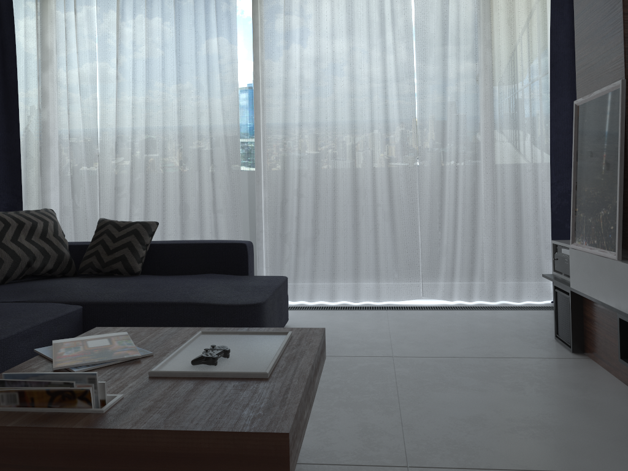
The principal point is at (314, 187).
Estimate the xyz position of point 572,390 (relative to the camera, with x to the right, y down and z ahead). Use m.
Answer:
(1.01, 0.79, 2.11)

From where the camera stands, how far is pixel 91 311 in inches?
101

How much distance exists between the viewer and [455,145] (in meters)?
3.81

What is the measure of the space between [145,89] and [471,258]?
268cm

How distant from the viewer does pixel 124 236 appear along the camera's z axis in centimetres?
333

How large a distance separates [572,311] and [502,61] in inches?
76.0

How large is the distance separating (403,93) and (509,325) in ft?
5.63

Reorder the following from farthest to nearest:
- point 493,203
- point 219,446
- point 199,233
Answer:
point 199,233 > point 493,203 > point 219,446

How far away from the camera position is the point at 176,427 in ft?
3.43

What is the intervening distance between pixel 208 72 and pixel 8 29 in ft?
5.30

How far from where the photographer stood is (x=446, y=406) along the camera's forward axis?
1.98m

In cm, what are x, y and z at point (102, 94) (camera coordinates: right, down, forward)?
(-162, -71, 414)

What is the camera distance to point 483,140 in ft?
12.5

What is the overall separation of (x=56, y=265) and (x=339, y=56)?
2.35 m

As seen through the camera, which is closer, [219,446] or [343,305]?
[219,446]

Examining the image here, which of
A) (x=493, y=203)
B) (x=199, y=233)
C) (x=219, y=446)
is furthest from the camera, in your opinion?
(x=199, y=233)

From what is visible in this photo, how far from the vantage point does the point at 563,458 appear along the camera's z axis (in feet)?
5.18

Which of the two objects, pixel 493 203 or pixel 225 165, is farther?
pixel 225 165

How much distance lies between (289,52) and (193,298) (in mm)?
2038

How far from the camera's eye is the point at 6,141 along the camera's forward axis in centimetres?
417

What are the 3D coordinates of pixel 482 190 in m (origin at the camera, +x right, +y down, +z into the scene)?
(1.18, 0.02, 3.81)

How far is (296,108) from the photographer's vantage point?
3976mm

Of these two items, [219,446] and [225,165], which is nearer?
[219,446]
